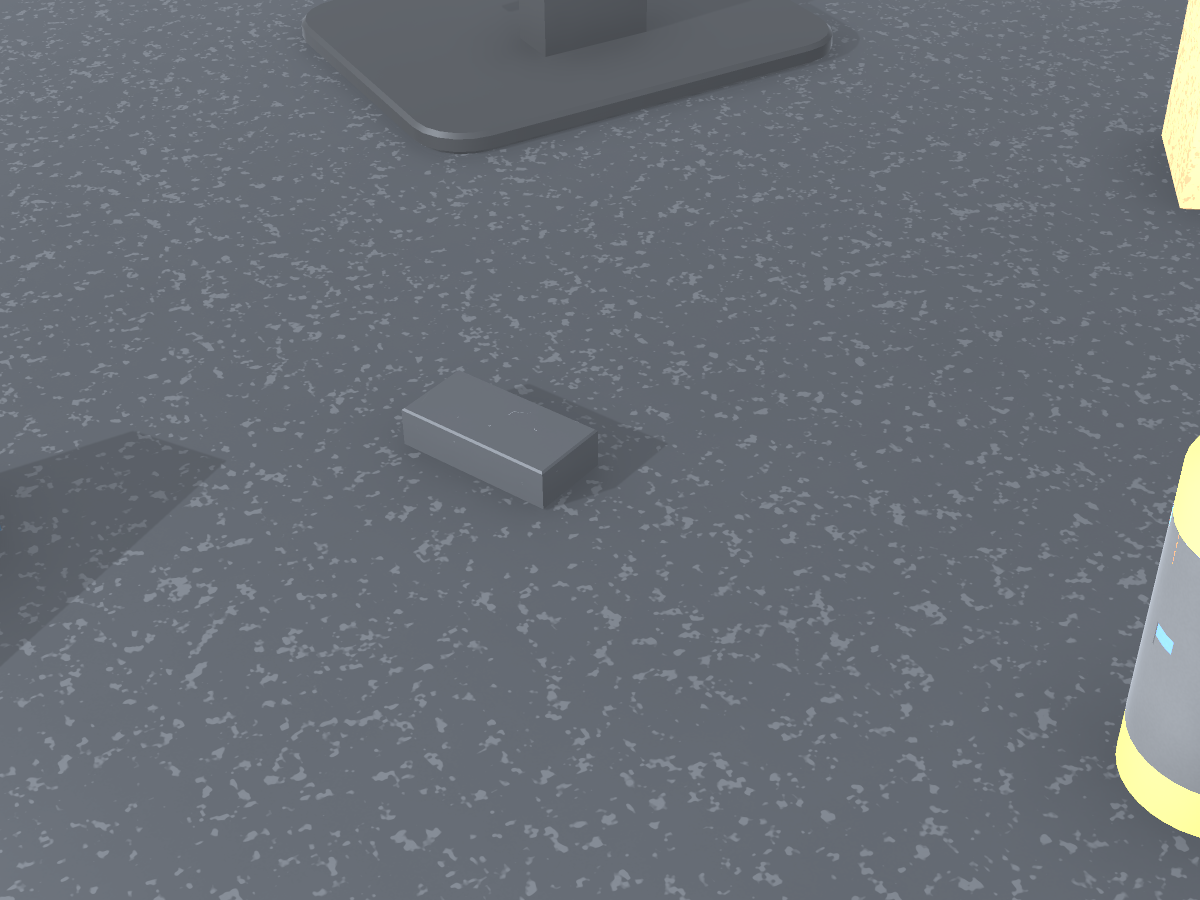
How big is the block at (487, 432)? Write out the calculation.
Real span: about 6.3 cm
Endpoints: (415, 400), (583, 475)
Apparent span = sqrt((583 - 415)^2 + (475 - 400)^2) = 184 px
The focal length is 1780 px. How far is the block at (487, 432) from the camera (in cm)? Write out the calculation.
Distance from the camera = focal length * real span / apparent span = 1780 * 6.3 / 184 = 60.9 cm
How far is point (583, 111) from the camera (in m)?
0.785
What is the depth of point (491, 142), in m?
0.768
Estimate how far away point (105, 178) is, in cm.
75.5
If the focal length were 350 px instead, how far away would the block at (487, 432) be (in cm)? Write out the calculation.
Distance from the camera = focal length * real span / apparent span = 350 * 6.3 / 184 = 12.0 cm
